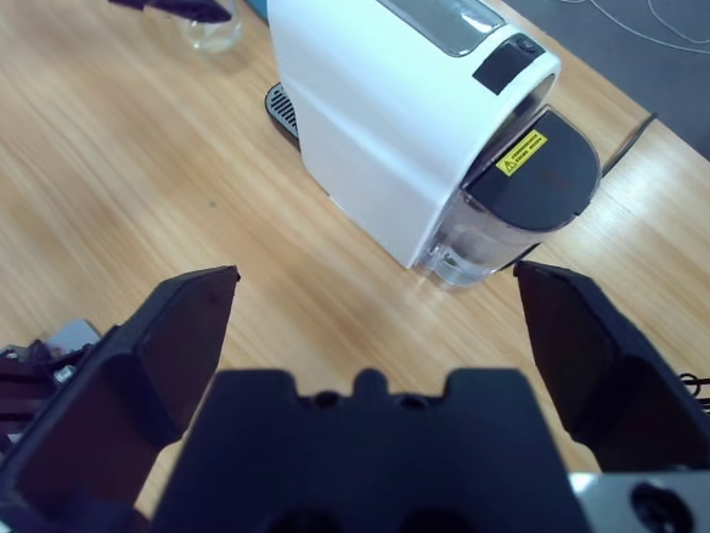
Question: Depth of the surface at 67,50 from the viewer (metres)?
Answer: The depth is 0.483 metres.

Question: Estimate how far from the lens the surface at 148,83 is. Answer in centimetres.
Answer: About 46.9 centimetres.

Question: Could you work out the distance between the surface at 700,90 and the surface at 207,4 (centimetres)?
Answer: Around 211.5 centimetres, point to point.

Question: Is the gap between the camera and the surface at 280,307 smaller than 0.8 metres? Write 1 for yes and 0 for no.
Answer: 1

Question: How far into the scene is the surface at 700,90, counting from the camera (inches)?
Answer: Estimated at 60.0 inches.

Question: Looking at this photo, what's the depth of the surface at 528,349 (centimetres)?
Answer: Its depth is about 37.3 centimetres.

